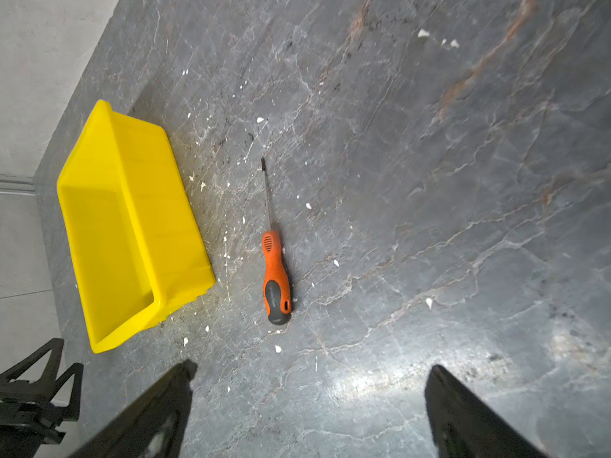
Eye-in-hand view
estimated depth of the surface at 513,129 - 16.1 centimeters
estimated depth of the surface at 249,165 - 28.1 centimeters
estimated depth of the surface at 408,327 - 20.0 centimeters
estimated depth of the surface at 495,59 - 16.5 centimeters
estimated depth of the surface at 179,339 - 36.0 centimeters
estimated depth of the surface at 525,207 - 16.0 centimeters
